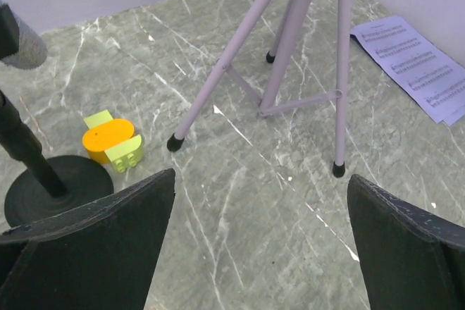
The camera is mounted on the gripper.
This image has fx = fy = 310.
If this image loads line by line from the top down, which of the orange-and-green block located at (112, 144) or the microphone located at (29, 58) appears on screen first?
the microphone

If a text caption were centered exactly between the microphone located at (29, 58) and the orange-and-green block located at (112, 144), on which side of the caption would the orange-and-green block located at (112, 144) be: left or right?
right

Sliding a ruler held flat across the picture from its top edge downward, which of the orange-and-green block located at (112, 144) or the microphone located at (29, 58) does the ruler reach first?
the microphone

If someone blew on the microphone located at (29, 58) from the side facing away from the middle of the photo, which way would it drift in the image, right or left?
right

